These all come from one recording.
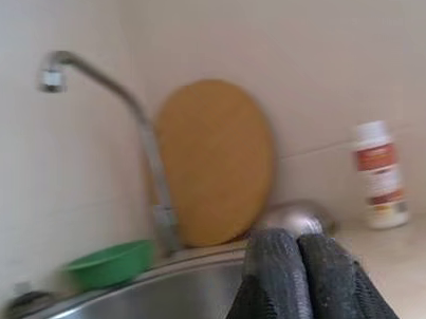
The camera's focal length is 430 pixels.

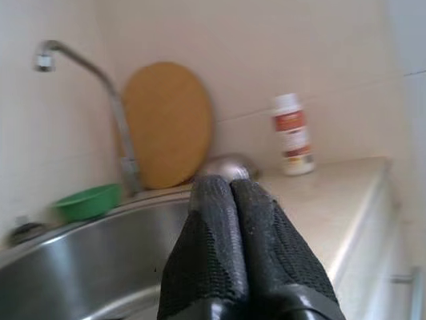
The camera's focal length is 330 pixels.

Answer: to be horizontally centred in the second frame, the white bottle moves left.
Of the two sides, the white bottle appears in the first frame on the right.
